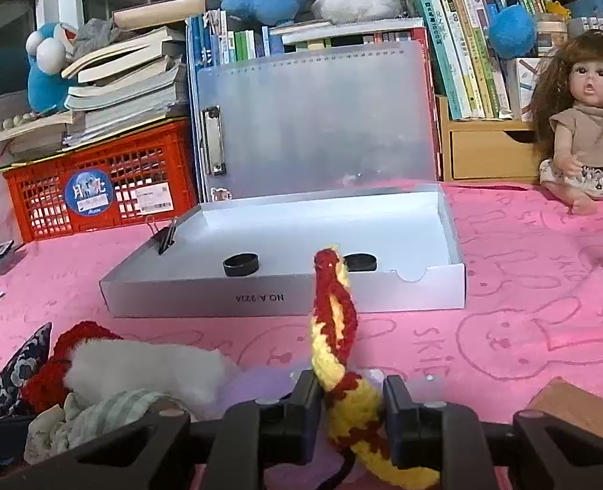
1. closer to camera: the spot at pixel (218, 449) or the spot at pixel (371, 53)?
spot at pixel (218, 449)
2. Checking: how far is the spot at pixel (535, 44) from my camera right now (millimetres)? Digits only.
539
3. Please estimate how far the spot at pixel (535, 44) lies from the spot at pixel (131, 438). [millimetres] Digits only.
687
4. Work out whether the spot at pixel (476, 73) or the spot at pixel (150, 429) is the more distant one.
spot at pixel (476, 73)
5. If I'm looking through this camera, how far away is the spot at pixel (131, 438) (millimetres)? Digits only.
78
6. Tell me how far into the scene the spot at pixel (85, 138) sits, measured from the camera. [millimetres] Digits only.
625
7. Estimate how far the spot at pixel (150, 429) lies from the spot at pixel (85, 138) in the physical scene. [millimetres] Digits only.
662
